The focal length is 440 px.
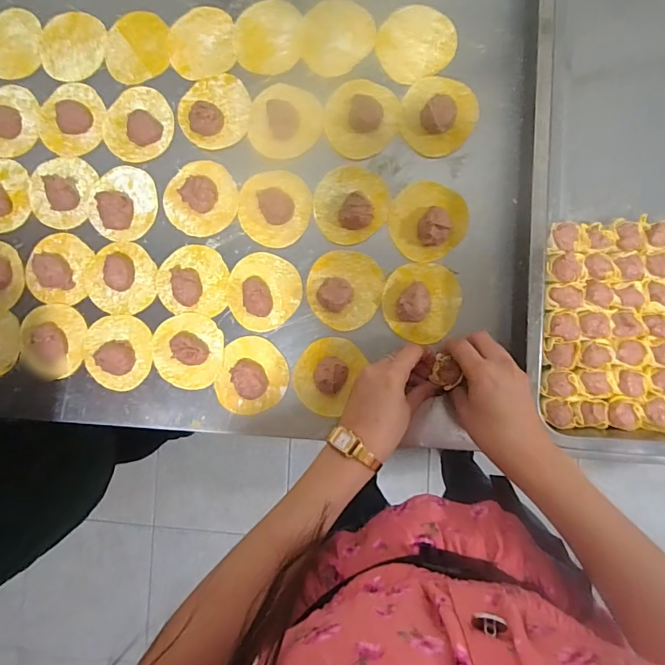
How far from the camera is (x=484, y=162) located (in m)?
0.461

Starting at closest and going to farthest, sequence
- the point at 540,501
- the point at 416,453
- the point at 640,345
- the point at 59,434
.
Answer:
1. the point at 540,501
2. the point at 640,345
3. the point at 59,434
4. the point at 416,453

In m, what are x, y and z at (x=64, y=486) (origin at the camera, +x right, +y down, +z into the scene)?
(-0.385, 0.220, 0.632)

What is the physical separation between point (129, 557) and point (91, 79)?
1.261m

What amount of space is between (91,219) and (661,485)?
1411mm

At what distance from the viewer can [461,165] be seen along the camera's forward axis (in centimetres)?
46.2

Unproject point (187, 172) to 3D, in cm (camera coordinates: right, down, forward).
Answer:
(-15.9, -17.5, 48.4)

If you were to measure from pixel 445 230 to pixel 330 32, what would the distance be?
0.260 meters

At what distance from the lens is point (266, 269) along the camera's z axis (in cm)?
47.8

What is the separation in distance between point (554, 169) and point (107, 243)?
1.597 ft

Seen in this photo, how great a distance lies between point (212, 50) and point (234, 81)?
0.141 ft

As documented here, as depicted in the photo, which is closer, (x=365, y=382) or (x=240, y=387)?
(x=365, y=382)

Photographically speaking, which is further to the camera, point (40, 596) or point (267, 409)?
point (40, 596)

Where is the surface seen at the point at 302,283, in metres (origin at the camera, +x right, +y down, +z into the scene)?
(-0.032, -0.053, 0.475)

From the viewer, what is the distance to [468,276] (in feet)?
1.513

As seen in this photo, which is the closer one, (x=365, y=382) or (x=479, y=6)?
(x=365, y=382)

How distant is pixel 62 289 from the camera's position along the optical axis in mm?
500

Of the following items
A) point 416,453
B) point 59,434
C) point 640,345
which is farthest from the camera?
point 416,453

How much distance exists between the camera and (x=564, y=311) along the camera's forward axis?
1.370 feet

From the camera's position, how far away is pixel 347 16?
485mm

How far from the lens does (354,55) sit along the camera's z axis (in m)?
0.481

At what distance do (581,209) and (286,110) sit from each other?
12.92 inches

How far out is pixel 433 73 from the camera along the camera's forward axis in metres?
0.467
